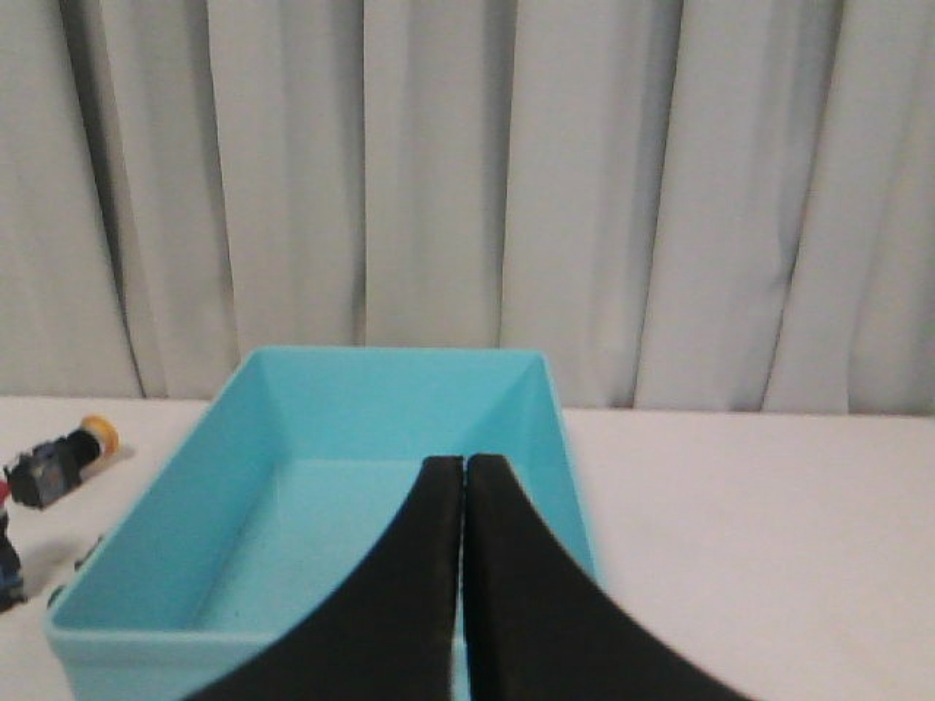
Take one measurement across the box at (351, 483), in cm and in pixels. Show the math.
Physical size ~ 28.6 cm
Edge pixels: (88, 563), (559, 421)
Size in pixels = sqrt((559 - 88)**2 + (563 - 421)**2) = 492 px
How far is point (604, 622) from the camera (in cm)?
6.9
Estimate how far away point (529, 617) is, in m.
0.070
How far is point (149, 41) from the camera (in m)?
0.582
